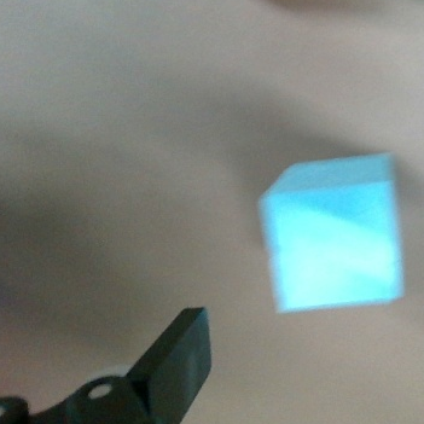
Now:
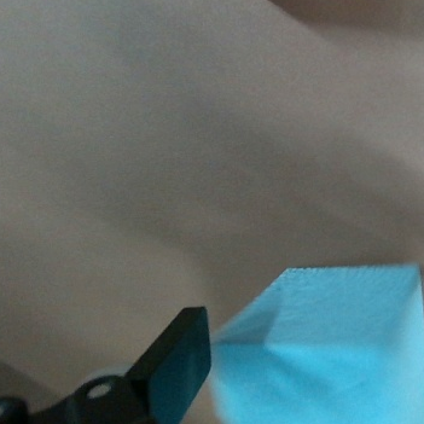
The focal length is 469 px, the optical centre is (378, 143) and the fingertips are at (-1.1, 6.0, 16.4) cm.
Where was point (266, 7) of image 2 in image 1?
[256, 1]
